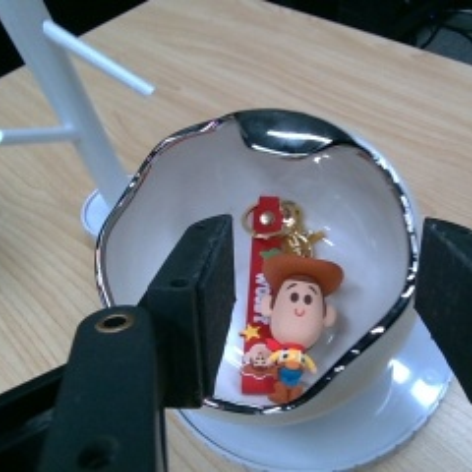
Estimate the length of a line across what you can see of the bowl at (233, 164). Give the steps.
True size: about 13.2 cm
Opposite edges: (163, 139), (375, 377)
Apparent size = sqrt((375 - 163)^2 + (377 - 139)^2) = 319 px
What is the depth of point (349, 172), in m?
0.194
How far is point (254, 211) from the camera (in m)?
0.238
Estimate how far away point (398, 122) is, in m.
0.346
